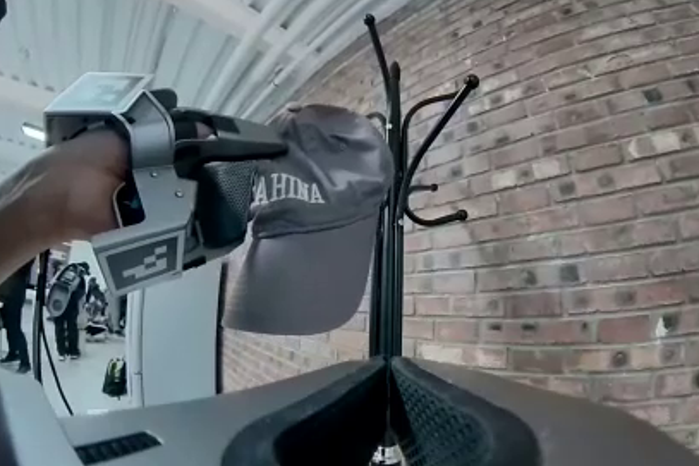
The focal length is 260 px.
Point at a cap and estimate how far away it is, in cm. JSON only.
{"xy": [316, 205], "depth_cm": 20.3}
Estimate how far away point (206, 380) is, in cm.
136.0
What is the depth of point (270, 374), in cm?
107.4
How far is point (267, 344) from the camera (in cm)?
113.2
